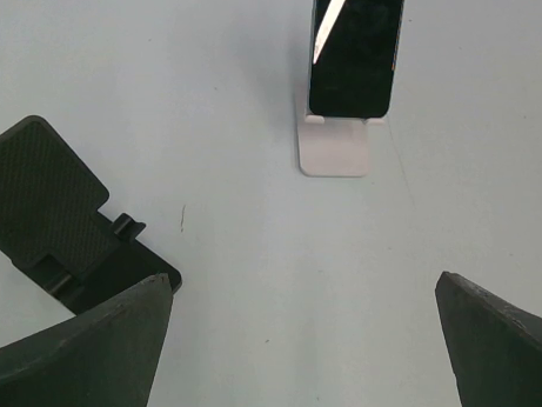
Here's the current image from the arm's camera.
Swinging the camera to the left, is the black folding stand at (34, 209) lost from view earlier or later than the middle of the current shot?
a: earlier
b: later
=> b
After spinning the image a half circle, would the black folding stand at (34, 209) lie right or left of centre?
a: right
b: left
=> a
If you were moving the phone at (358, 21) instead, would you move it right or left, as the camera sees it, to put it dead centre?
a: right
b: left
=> b
